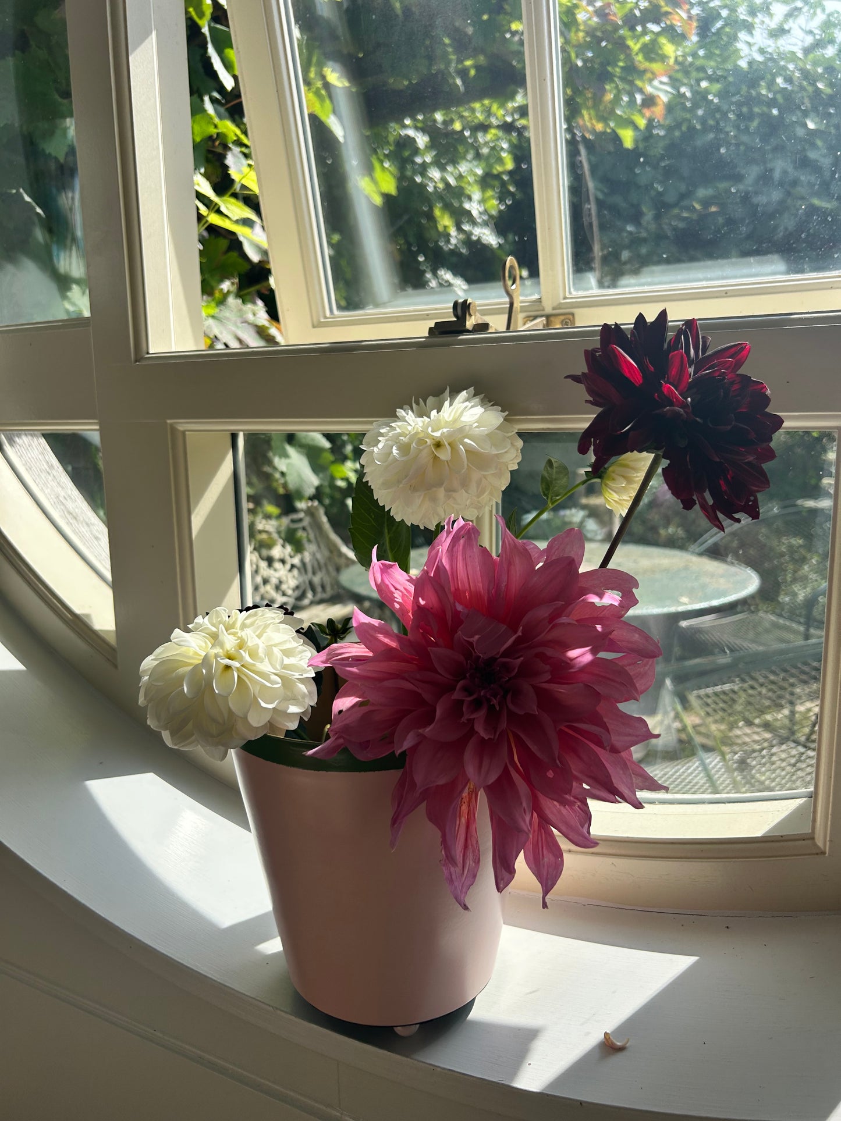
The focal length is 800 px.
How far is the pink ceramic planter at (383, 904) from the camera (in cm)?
62.0
